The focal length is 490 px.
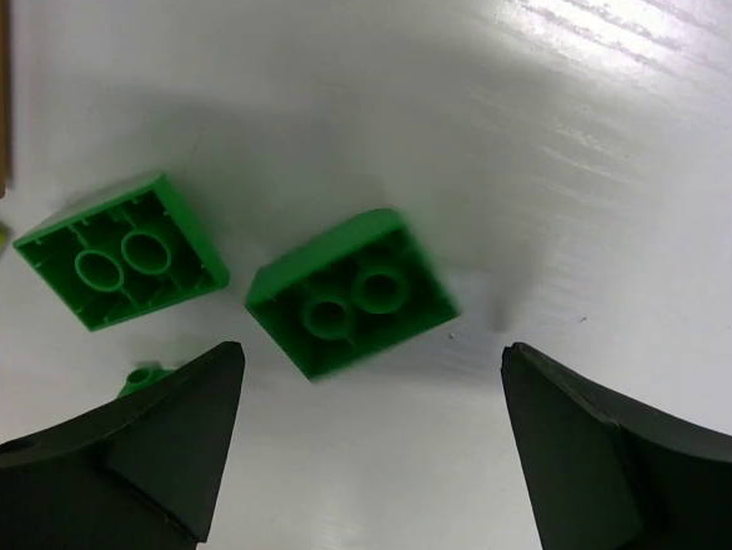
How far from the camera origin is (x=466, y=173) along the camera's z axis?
0.13m

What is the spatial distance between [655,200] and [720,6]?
0.148 feet

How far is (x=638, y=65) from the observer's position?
111 millimetres

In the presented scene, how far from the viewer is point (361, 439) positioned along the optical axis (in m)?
0.19

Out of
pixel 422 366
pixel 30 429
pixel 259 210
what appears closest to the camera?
pixel 259 210

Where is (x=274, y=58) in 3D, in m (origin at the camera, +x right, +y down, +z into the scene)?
(-0.022, -0.052, 0.119)

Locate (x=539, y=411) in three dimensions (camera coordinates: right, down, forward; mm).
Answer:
(41, 32, 114)

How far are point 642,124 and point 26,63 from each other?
15.4cm

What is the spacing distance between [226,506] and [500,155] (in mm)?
200

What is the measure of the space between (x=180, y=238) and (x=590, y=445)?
0.351 ft

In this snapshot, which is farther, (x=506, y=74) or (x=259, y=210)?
(x=259, y=210)

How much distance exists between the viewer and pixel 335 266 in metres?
0.13

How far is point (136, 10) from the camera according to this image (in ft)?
0.38

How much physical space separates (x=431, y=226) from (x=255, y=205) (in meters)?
0.05

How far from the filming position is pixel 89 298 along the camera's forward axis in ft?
0.46

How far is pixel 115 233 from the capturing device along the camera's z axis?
0.437 ft

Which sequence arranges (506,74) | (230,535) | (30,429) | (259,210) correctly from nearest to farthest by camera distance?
(506,74), (259,210), (30,429), (230,535)

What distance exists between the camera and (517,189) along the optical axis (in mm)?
130

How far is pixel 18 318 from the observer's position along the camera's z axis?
175mm

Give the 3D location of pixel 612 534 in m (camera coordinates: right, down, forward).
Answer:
(0.041, 0.043, 0.079)

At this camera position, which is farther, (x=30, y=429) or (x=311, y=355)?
(x=30, y=429)

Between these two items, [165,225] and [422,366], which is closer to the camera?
[165,225]

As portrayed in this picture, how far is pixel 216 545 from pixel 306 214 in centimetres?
19.8
